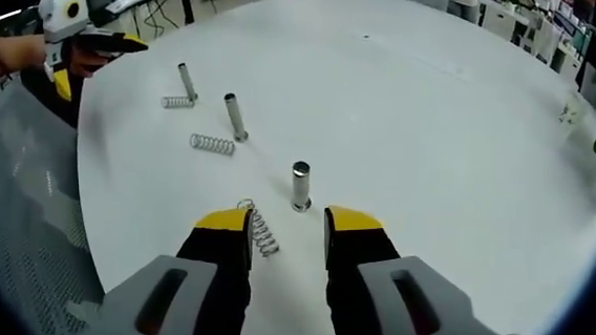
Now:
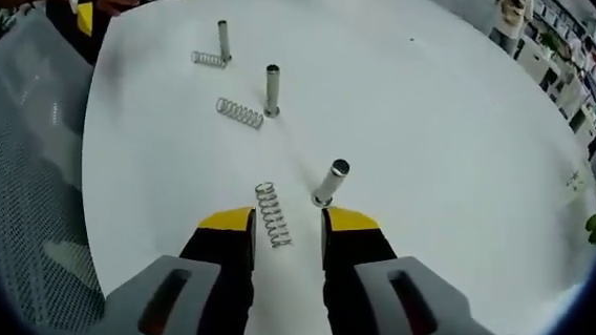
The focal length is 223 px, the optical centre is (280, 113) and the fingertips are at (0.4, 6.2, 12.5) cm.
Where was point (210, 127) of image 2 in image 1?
[188, 163]
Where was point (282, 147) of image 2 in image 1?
[256, 167]
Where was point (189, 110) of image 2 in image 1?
[167, 152]
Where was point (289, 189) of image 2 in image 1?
[270, 204]
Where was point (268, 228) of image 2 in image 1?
[255, 240]
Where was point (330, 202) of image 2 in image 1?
[309, 205]
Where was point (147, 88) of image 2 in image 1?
[128, 140]
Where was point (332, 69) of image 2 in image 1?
[291, 86]
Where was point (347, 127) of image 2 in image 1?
[314, 135]
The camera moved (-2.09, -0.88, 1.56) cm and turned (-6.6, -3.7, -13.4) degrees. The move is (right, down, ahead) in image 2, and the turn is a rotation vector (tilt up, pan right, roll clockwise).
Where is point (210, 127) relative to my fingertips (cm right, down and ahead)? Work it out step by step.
Same point in image 1: (188, 163)
Lens distortion: too large to triangulate
Depth ≈ 21.7 cm
Right of the camera ≈ -7.1 cm
Down from the camera ≈ 1.4 cm
From the fingertips = (right, down, depth) - fingertips = (-7.1, 1.4, 21.7) - (0.4, 6.2, 12.5) = (-7.5, -4.8, 9.2) cm
Between the fingers? no
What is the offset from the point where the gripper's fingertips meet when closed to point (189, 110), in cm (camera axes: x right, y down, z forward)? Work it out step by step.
Same point in image 1: (167, 152)
Lens distortion: too large to triangulate
Depth ≈ 23.1 cm
Right of the camera ≈ -10.0 cm
Down from the camera ≈ -0.3 cm
From the fingertips = (right, down, depth) - fingertips = (-10.0, -0.3, 23.1) - (0.4, 6.2, 12.5) = (-10.4, -6.5, 10.6) cm
Between the fingers? no
